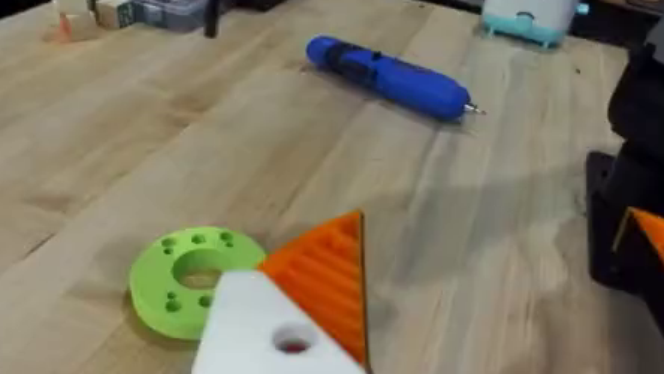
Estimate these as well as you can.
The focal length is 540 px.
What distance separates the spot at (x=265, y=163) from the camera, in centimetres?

Approximately 49.5 cm.

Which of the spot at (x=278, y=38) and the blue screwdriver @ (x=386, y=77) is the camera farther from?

The spot at (x=278, y=38).

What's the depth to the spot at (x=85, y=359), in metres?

Close to 0.318 m.

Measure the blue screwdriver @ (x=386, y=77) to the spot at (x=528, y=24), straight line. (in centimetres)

Close to 32.5 cm.

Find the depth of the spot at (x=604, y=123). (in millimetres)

It's 628 mm away.

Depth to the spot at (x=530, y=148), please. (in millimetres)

The depth is 565 mm.

